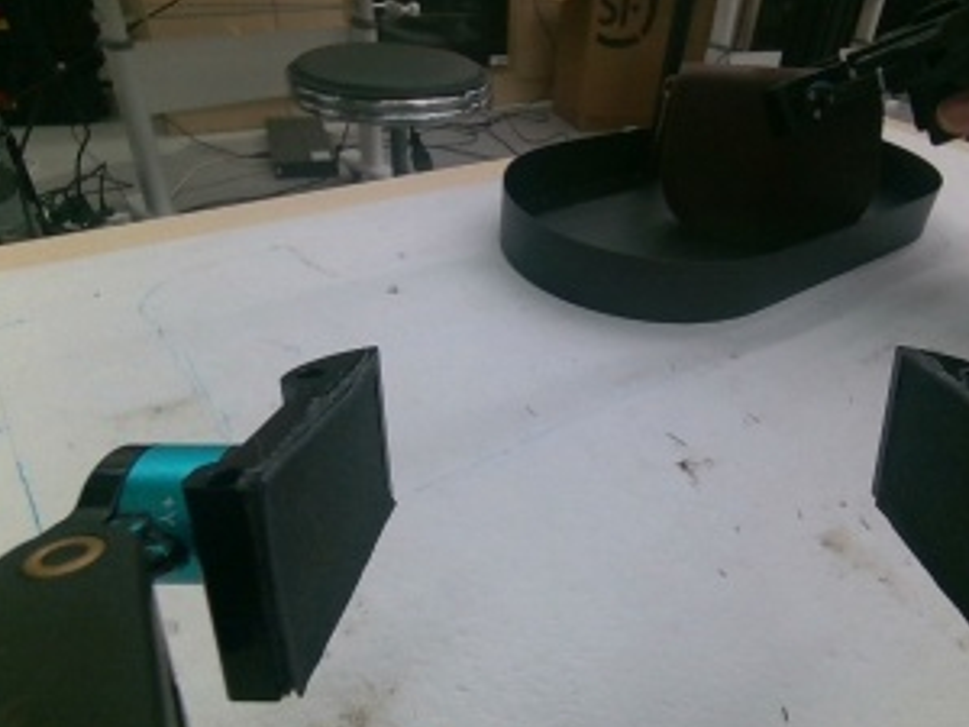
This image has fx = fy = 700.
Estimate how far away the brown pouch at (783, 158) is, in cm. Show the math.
Actual size: about 11.7 cm
Opposite edges: (656, 153), (875, 163)
Size in pixels = sqrt((875 - 656)^2 + (163 - 153)^2) = 219 px
Distance from the camera = focal length * actual size / size in pixels = 700 * 11.7 / 219 = 37.4 cm
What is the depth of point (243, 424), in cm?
23.1
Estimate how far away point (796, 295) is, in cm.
34.2
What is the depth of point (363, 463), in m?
0.094
